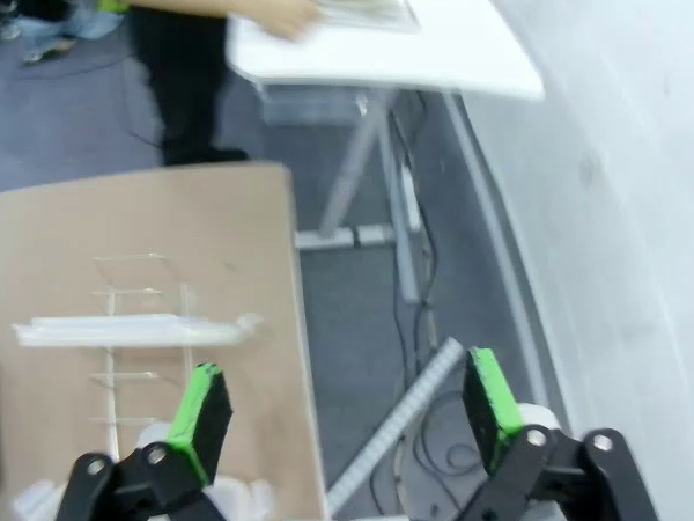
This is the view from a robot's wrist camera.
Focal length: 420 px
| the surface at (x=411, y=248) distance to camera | 1.52 metres |
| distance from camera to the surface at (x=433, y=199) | 1.63 metres |
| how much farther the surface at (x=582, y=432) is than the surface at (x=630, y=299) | 0.19 metres |
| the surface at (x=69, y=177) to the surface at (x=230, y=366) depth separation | 0.95 metres |
